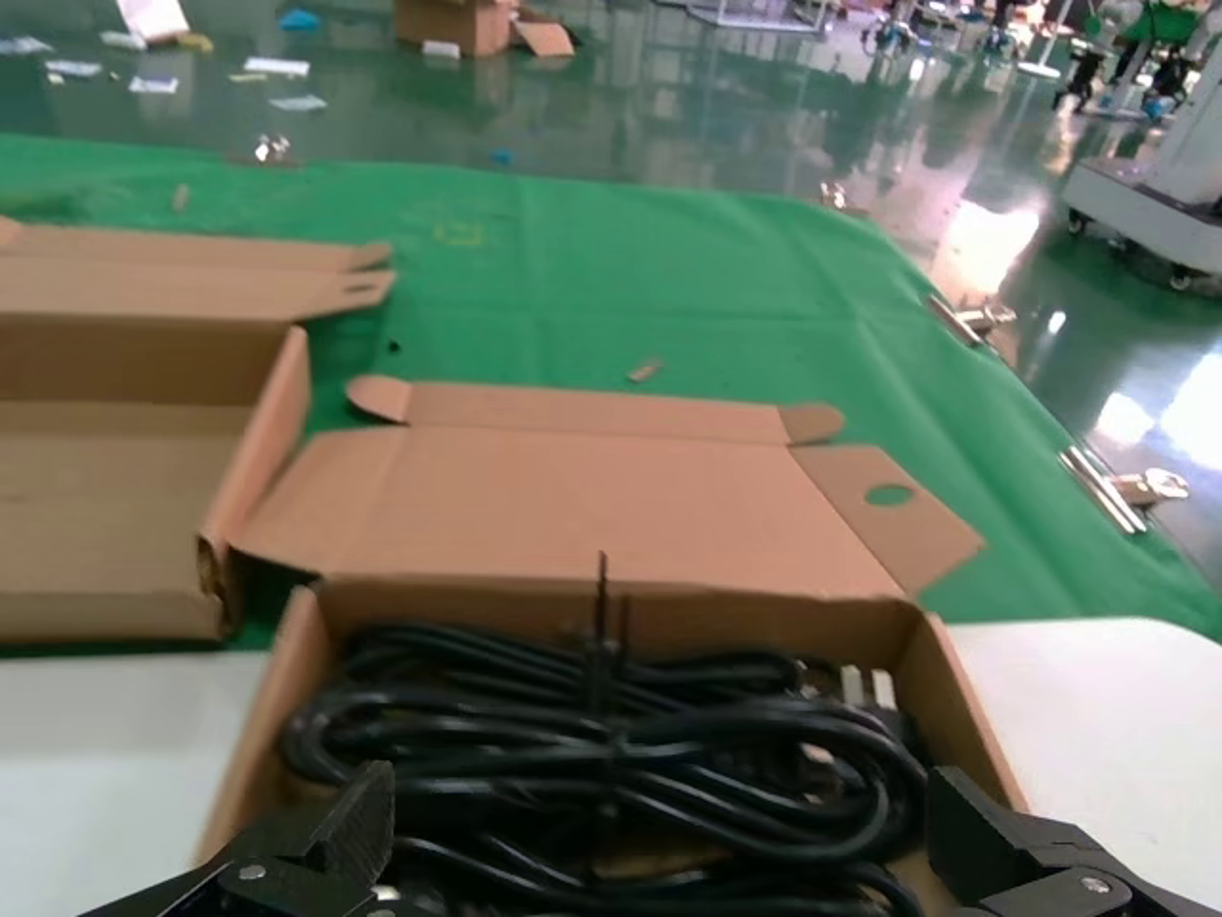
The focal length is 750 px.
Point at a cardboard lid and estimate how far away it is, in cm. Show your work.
Location: (503, 482)
Edges: (286, 474), (936, 501)
Span in pixels = sqrt((936 - 286)**2 + (501 - 474)**2) = 651 px
Actual span ~ 31.9 cm
Distance from the camera = focal length * actual span / span in pixels = 750 * 31.9 / 651 = 36.8 cm
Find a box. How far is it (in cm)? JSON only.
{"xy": [155, 358], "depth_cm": 41.7}
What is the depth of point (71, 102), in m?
2.791
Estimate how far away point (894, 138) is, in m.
4.054
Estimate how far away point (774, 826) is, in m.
0.226
